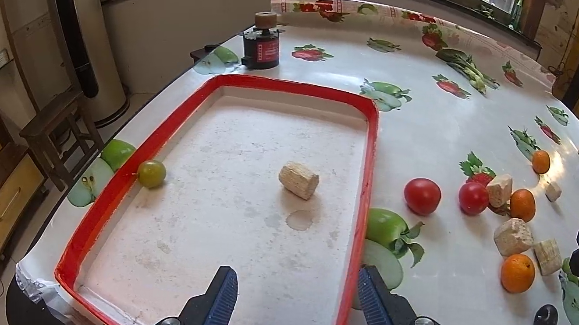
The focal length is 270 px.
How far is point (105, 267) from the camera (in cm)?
17.4
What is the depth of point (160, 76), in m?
1.648
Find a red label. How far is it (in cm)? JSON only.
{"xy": [267, 50], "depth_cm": 37.0}
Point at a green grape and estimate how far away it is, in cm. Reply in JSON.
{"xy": [150, 172], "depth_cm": 21.5}
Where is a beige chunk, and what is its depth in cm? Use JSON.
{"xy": [296, 176], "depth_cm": 21.4}
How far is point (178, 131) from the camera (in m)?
0.267
